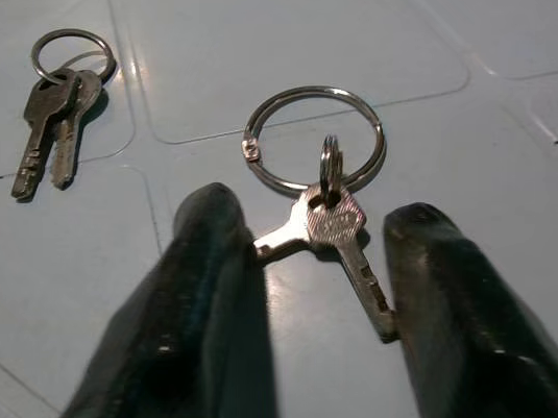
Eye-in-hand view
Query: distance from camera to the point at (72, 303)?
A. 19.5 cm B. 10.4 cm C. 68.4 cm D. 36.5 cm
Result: B.
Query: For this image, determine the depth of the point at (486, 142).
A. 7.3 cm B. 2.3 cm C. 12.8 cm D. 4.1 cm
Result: C.
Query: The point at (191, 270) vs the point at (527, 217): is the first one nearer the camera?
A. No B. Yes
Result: B.
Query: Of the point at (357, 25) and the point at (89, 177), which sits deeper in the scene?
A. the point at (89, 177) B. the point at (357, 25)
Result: B.
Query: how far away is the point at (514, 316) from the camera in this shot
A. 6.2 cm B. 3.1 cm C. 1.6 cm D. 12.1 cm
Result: A.
